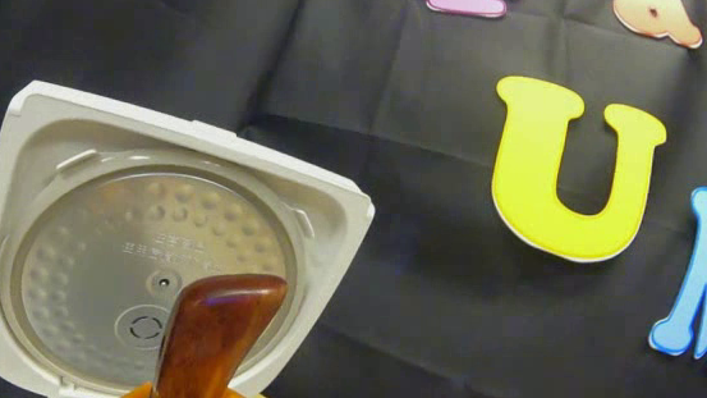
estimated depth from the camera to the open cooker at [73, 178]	6.9 inches
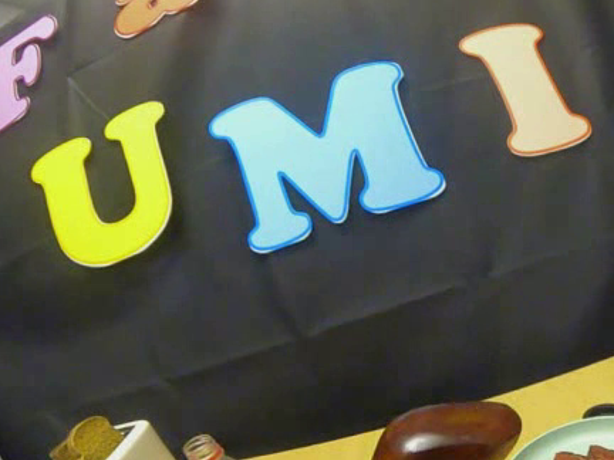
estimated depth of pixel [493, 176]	28.5 inches
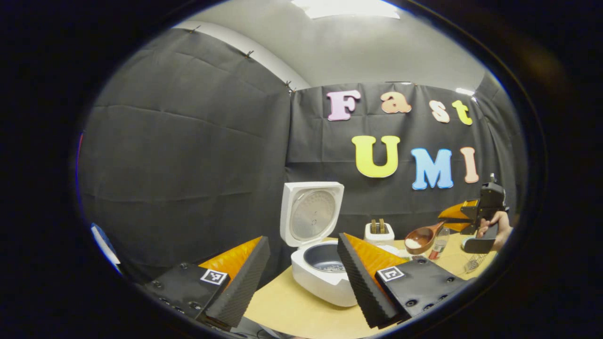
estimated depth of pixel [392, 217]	32.2 inches
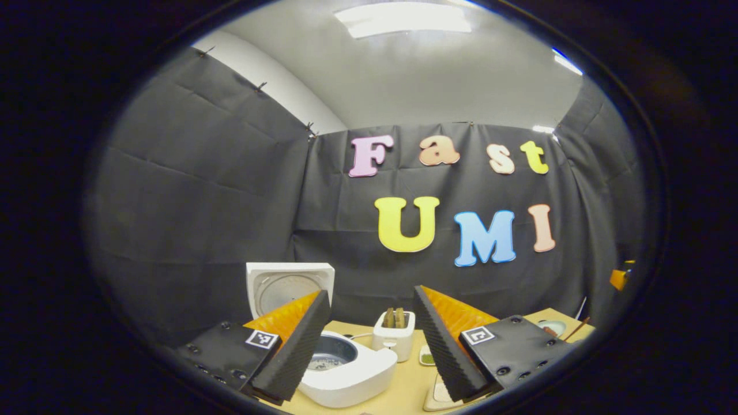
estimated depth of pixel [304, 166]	51.8 inches
